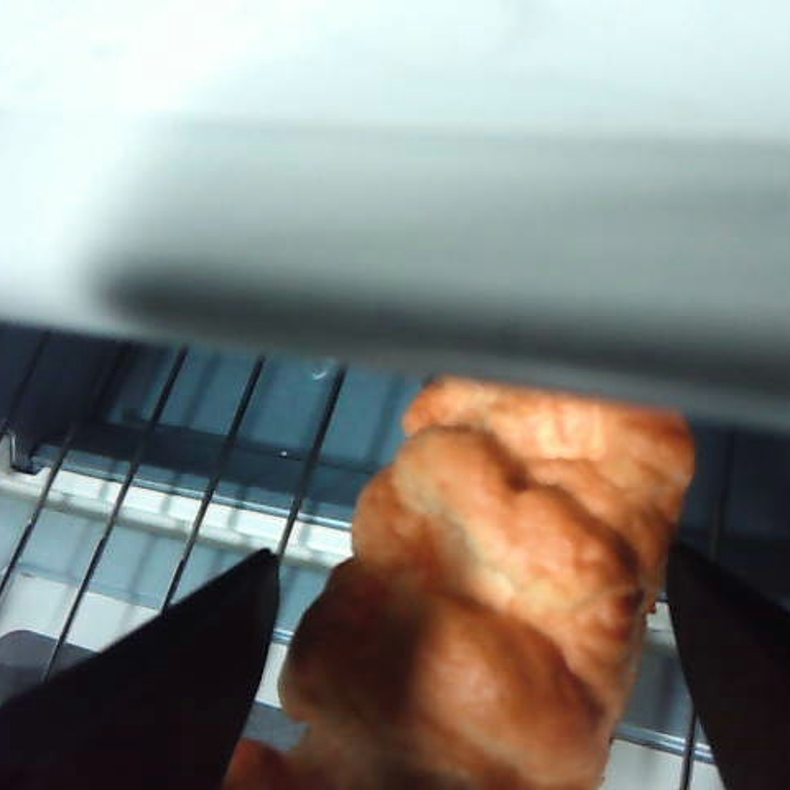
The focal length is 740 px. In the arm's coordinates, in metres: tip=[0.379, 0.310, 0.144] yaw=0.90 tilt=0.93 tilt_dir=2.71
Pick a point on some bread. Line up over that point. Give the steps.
Bread: at (463, 657)
Going straight down, the gripper lands at: (476, 570)
Gap right in the image ≈ 0.007 m
Gap up in the image ≈ -0.019 m
Image right, in the arm's axes = (cos(yaw), sin(yaw)) = (cos(0.90), sin(0.90)) = (0.622, 0.783)
Image up, in the arm's axes = (-sin(yaw), cos(yaw)) = (-0.783, 0.622)
Move = gap right * image right + gap up * image up = 0.007 * (0.622, 0.783) + (-0.019) * (-0.783, 0.622) = (0.019, -0.006) m
Goal = tip + move = (0.379, 0.310) + (0.019, -0.006) = (0.398, 0.304) m
Distance to move = sqrt(0.019^2 + (-0.006)^2) = 0.01992 m
Lined up to begin with (within 0.02 m)? 0.01992 < 0.02, so yes
